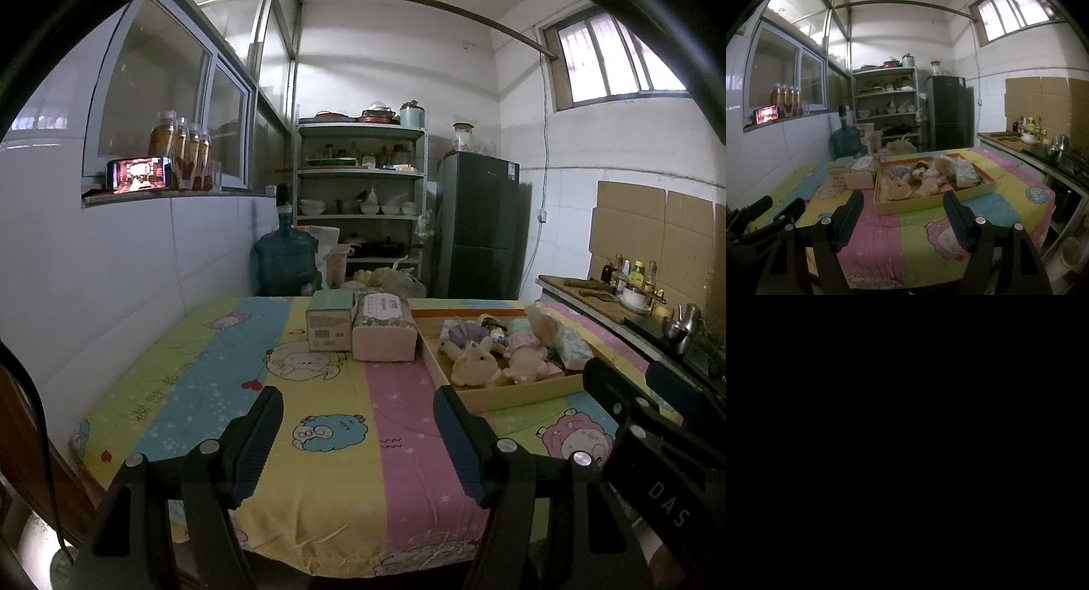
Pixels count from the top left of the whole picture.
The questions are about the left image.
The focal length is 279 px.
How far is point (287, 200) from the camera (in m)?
1.032
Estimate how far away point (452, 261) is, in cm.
196.4
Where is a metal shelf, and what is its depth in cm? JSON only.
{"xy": [358, 200], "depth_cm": 207.5}
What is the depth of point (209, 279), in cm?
67.9
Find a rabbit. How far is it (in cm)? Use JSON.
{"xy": [475, 360], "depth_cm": 31.1}
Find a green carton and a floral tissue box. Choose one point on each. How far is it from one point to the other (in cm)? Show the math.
Green carton: pixel (329, 321), depth ≈ 38.1 cm
Floral tissue box: pixel (384, 328), depth ≈ 35.3 cm
Gap across the image ≈ 7.3 cm
Depth gap = 38.1 - 35.3 = 2.8 cm
Distance = √(gap across the image² + depth gap²) = √(7.3² + 2.8²) = 7.8 cm
